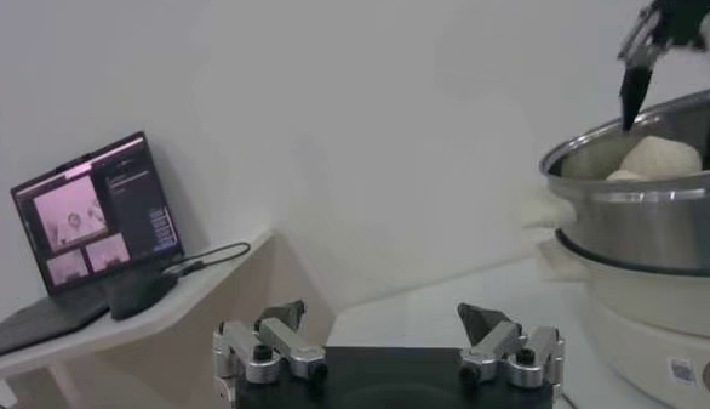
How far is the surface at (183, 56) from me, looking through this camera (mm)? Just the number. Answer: 737
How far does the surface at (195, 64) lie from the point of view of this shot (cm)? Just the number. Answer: 73.6
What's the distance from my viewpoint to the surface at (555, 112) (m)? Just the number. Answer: 0.629
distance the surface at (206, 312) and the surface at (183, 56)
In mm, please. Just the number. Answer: 519
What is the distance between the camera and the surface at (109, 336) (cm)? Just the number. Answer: 48.3
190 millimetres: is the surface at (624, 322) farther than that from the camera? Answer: yes
